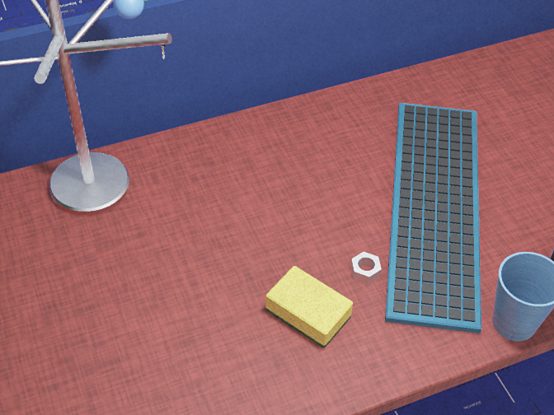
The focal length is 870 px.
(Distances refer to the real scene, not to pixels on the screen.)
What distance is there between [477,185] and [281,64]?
42.8 cm

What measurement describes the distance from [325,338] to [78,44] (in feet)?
1.641

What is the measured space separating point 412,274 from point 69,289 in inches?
18.95

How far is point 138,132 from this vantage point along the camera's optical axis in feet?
5.060

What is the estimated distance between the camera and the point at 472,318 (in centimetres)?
118.7

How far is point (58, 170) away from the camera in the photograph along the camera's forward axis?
1349 millimetres

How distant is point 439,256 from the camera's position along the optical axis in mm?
1254

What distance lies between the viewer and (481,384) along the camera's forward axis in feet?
6.882

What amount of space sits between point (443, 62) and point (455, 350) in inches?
23.51

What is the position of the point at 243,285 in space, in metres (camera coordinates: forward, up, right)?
(1.234, -0.110, -0.047)

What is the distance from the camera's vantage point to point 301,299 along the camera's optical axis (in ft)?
3.859

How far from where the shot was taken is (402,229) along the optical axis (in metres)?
1.285

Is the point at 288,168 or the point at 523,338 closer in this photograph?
the point at 523,338

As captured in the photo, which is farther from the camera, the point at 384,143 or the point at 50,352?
the point at 384,143

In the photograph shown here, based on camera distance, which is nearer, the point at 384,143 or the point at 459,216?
the point at 459,216

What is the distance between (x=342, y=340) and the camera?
1.179m

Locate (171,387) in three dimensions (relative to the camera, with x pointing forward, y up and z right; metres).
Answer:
(1.128, -0.232, -0.137)

